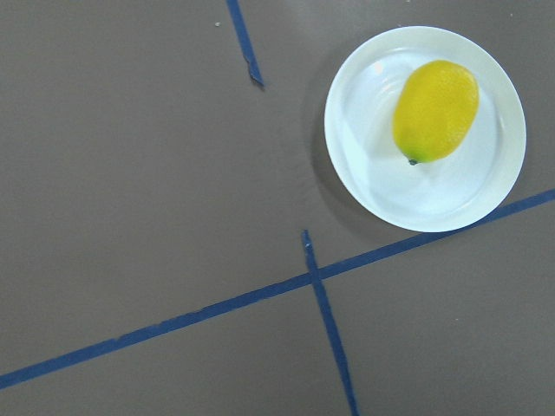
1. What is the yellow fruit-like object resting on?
A white plate
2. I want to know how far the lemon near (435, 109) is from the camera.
About 31.4 cm.
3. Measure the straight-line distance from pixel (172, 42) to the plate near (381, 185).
Approximately 22.3 cm.
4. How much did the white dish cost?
I can't tell the dish's price from the photo.
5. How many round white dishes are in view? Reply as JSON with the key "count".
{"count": 1}
